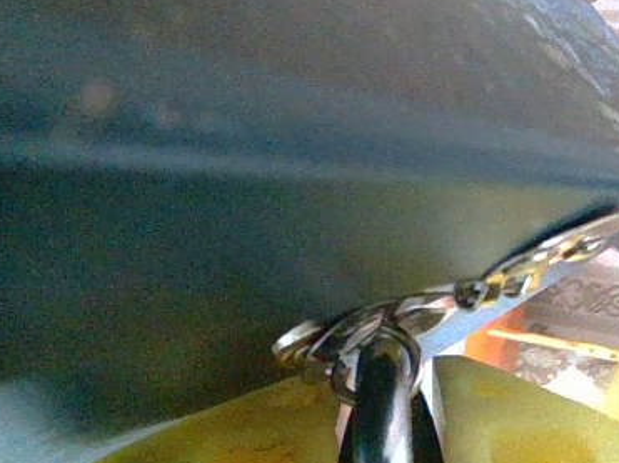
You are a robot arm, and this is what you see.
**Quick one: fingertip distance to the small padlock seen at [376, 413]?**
0.029 m.

